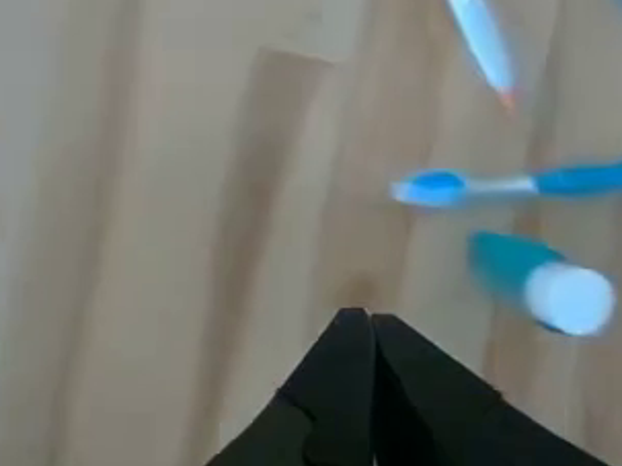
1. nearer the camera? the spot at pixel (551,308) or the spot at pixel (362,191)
spot at pixel (551,308)
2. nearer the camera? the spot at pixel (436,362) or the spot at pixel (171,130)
spot at pixel (436,362)
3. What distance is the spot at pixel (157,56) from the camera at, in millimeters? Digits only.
311
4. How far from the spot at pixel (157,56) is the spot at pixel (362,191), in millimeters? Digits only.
117
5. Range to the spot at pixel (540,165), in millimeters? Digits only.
333
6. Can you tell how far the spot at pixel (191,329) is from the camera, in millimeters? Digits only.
320
